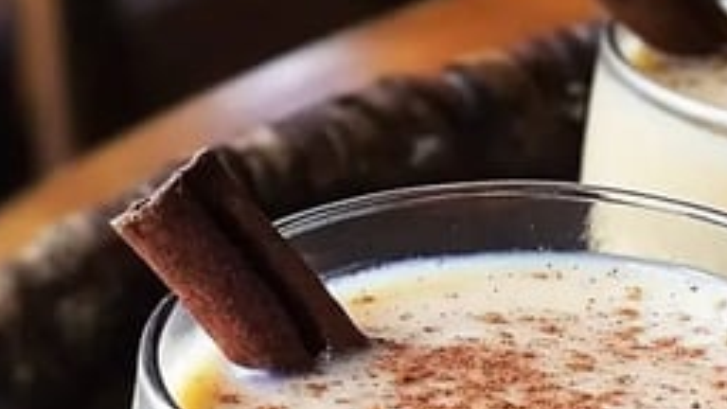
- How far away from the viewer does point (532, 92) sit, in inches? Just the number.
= 25.8
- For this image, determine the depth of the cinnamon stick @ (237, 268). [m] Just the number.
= 0.461
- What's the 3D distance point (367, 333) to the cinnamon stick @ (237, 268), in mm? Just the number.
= 27
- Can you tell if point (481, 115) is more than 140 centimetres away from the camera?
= no
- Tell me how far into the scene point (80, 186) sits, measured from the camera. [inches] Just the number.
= 26.1
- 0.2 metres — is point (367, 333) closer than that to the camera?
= no
